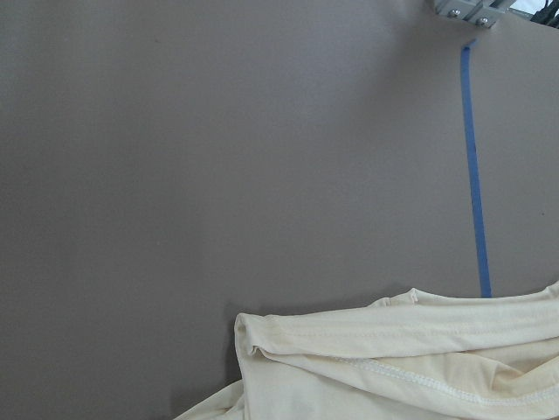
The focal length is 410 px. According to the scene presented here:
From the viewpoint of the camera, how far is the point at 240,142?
0.305 meters

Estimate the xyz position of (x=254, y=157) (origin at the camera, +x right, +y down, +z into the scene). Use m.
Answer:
(-0.019, -0.042, 0.305)

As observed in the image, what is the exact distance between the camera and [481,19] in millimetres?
394

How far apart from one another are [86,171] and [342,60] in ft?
0.736

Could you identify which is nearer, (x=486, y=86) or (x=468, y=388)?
(x=468, y=388)

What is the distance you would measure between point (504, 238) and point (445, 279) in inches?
2.90

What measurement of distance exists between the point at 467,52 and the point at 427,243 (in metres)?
0.202

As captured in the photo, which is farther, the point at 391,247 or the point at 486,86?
the point at 486,86

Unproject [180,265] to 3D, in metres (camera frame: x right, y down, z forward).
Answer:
(-0.066, 0.035, 0.271)

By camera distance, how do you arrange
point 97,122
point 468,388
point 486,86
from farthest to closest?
point 486,86 > point 468,388 > point 97,122

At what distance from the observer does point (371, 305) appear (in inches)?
11.94

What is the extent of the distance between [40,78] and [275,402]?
0.877 ft

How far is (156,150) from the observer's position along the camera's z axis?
28.5 centimetres

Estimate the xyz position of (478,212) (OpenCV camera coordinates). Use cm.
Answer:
(17.1, 0.0, 35.1)

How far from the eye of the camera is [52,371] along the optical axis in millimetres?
236

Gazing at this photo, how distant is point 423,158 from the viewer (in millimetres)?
348

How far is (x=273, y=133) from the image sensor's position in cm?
31.4

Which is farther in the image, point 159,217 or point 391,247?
point 391,247

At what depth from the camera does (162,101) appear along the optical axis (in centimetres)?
29.5

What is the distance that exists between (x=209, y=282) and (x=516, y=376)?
25.0 centimetres

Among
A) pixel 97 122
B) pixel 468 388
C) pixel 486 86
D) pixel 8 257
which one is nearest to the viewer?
pixel 8 257

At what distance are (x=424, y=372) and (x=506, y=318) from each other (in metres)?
0.090

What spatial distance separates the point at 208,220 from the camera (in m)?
0.284
